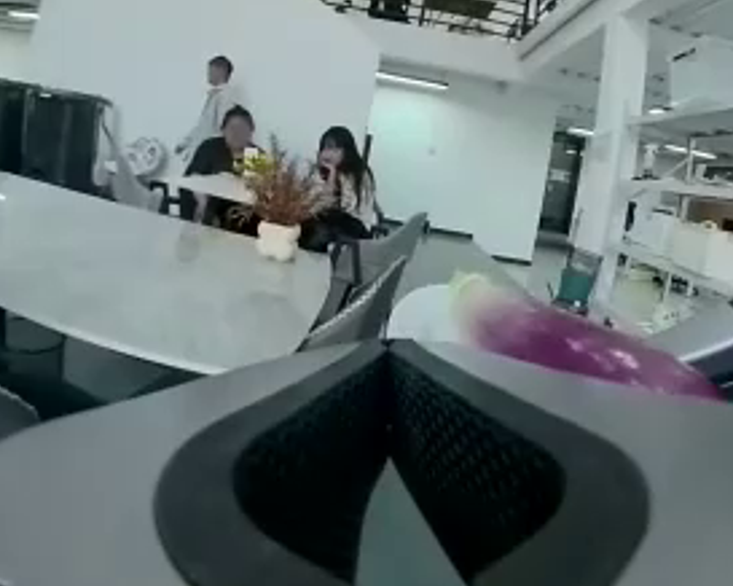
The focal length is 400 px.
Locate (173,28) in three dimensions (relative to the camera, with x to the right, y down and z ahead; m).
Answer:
(-1.521, -1.889, 2.444)

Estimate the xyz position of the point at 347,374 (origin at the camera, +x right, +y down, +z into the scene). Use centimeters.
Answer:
(-0.5, 2.0, 10.3)

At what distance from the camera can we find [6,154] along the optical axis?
237.4cm

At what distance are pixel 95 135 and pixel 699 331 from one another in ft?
11.211

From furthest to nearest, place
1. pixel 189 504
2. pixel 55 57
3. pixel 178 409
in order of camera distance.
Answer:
1. pixel 55 57
2. pixel 178 409
3. pixel 189 504

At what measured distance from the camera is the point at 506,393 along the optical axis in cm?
8.8

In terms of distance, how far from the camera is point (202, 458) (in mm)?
69

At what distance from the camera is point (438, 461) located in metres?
0.099

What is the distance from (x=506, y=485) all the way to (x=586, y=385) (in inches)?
1.34

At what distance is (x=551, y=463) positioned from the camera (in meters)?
0.067

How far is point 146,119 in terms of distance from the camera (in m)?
2.655

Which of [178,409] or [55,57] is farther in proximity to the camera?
[55,57]

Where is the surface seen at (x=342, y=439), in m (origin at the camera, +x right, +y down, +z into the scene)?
(-0.006, 0.035, 0.101)

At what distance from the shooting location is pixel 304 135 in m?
2.880

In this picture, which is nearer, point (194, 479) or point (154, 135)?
point (194, 479)

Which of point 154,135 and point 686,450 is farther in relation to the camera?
point 154,135

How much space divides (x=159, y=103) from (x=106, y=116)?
0.448 metres

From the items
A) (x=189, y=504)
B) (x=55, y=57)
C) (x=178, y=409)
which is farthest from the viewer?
(x=55, y=57)

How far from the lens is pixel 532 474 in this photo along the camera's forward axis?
0.235 feet

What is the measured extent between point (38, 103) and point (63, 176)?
1.896 ft

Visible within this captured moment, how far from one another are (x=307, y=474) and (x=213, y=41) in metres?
3.277

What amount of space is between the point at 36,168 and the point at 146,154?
0.887 meters

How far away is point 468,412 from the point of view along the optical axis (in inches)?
3.39
